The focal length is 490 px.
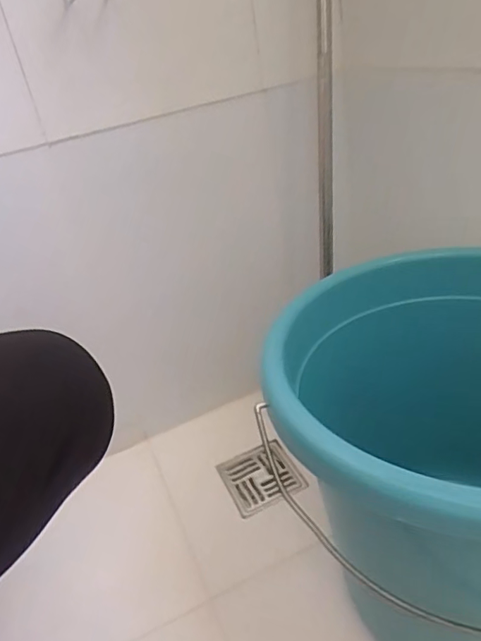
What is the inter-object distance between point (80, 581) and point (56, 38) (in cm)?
67.0

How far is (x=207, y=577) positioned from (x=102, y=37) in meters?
0.684

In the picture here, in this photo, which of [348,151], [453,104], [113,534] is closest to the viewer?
[453,104]

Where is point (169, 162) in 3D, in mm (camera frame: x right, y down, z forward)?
(-108, -242, 728)

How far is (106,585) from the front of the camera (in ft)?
2.122

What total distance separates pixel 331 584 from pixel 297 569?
0.043 m

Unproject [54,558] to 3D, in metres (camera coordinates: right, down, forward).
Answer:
(-0.247, 0.311, 0.678)

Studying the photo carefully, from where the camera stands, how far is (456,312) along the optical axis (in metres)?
0.554

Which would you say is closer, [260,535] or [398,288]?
[398,288]

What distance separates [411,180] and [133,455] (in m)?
0.664

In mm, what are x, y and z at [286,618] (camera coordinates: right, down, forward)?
(50, 327, 584)

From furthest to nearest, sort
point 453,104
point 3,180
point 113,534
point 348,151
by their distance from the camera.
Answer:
point 348,151
point 113,534
point 453,104
point 3,180

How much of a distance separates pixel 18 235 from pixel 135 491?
416 millimetres

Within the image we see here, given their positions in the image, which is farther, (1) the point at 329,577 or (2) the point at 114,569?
(2) the point at 114,569

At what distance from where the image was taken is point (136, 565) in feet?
2.206

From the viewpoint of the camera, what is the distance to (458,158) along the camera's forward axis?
74.8 cm

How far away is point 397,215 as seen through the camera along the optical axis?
93.7 cm

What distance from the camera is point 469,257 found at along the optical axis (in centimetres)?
53.3

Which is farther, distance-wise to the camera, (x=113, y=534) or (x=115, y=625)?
(x=113, y=534)

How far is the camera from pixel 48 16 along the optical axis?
0.527 metres

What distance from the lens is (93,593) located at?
0.638m

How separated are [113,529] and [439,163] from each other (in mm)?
745

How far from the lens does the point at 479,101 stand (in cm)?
60.2
